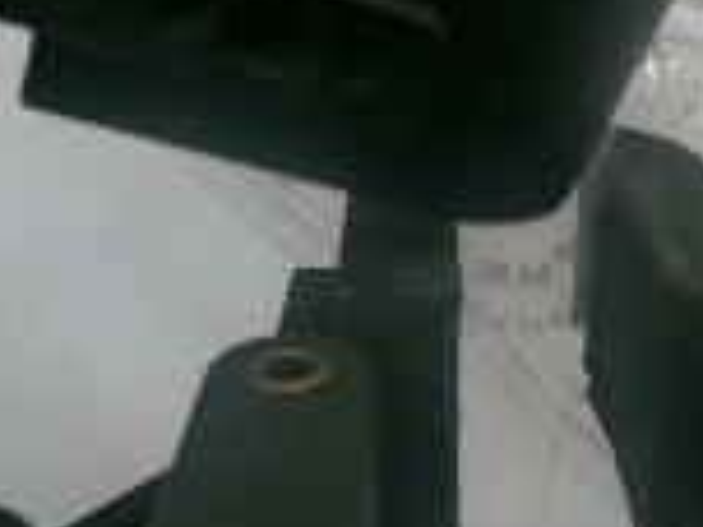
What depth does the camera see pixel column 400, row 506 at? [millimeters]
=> 78 millimeters
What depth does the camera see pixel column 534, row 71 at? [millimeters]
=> 69 millimeters
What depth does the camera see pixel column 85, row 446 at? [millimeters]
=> 216 millimeters
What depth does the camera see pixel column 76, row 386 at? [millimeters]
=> 227 millimeters
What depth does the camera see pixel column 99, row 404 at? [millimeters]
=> 224 millimeters
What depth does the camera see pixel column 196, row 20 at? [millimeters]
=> 63 millimeters
